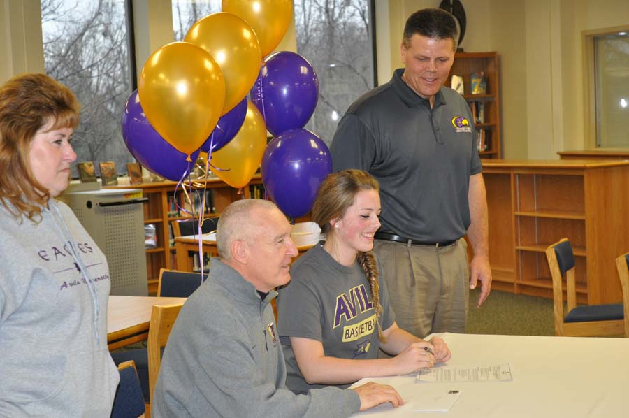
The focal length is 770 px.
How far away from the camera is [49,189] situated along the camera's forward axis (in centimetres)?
169

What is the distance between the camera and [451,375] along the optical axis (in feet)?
7.32

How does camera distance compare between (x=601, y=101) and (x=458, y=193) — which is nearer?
(x=458, y=193)

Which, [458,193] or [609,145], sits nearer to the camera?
[458,193]

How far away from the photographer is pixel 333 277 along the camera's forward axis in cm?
256

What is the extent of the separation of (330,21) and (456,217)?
781 centimetres

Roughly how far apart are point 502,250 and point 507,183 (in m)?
0.64

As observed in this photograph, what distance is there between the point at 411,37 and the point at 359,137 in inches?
17.7

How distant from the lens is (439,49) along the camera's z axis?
3006 millimetres

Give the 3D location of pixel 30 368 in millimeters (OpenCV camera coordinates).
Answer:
(-597, 334, 1611)

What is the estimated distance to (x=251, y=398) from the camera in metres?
1.88

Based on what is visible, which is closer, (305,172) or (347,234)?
(347,234)

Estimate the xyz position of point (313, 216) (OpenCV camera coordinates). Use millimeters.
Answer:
(-4, 26, 2719)

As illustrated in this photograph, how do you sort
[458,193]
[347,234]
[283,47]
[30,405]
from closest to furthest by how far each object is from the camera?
[30,405] → [347,234] → [458,193] → [283,47]

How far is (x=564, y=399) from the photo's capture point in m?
1.97

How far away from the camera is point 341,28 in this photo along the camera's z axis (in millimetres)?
10578

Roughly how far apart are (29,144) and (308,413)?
935mm

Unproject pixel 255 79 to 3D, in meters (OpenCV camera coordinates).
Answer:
(-0.25, -0.54, 3.19)

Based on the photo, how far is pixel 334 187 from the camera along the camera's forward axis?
263 cm

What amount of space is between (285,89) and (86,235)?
69.4 inches

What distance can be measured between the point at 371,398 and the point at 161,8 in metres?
7.54

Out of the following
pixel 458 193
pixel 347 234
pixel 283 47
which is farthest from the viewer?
pixel 283 47

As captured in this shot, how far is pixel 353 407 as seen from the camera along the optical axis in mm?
1986
